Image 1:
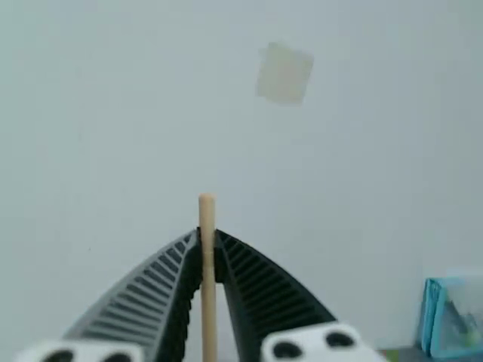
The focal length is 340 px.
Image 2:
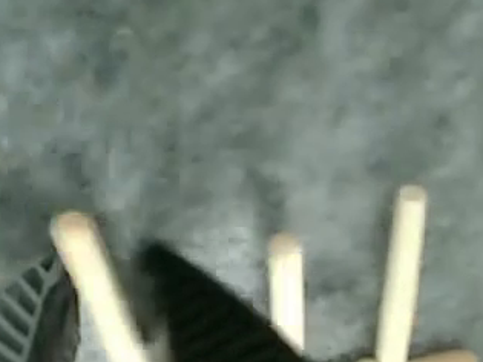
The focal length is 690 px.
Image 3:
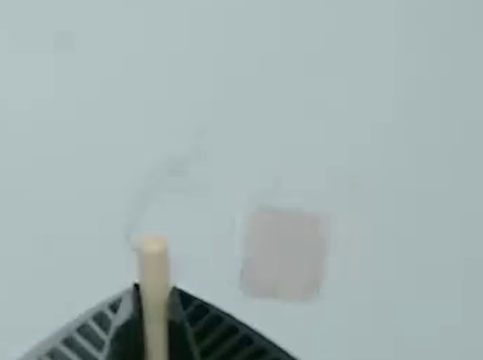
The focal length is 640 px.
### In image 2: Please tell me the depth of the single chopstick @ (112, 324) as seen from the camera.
0.123 m

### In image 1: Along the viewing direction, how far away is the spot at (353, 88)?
0.387 m

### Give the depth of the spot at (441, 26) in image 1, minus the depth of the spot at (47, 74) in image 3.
0.058 m

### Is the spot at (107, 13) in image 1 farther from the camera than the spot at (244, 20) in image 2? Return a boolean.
true

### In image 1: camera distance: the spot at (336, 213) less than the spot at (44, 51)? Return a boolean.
false

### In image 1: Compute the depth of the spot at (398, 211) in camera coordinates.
0.449 m

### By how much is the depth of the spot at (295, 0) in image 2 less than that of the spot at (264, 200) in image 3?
0.277 m

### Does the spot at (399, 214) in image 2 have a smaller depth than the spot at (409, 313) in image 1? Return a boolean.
true

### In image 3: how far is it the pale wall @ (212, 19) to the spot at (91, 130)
0.092 m

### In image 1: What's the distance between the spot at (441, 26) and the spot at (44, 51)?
0.419 m

